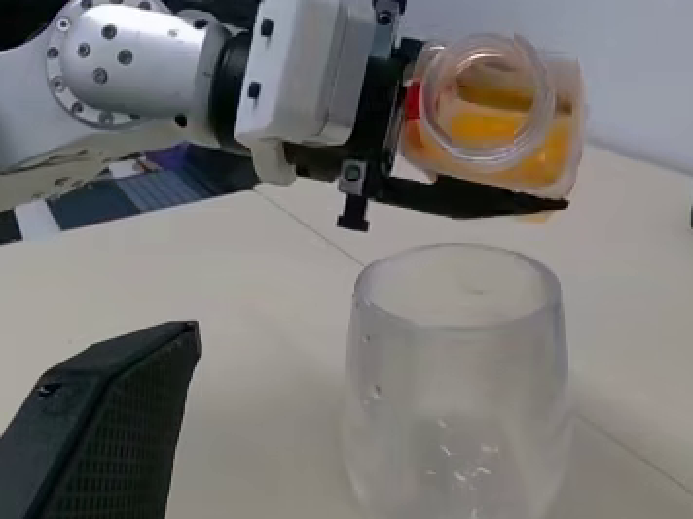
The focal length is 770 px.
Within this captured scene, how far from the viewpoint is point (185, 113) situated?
0.936 ft

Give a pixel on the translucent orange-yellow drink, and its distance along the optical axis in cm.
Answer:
[493, 140], 24.5 cm

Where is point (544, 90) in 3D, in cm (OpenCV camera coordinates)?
(6.3, -5.4, 24.0)

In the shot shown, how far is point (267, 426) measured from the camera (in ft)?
1.292

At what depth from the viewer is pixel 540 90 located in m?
0.240

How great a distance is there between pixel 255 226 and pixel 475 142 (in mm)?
413

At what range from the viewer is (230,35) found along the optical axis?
287 mm

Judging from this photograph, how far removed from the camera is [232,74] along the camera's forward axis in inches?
11.05

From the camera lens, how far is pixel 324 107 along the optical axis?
0.779 feet

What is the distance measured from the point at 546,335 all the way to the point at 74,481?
0.142 m

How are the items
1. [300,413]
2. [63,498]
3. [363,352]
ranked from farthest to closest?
[300,413]
[363,352]
[63,498]

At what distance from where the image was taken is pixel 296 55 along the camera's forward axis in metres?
0.227

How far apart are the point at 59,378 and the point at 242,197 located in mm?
634

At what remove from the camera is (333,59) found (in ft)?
0.768

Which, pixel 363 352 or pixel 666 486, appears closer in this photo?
pixel 363 352

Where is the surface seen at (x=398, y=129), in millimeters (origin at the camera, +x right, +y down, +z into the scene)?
(19, -47, 273)

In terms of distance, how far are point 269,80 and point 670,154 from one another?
0.565 m

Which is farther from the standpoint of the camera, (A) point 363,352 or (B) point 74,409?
(A) point 363,352
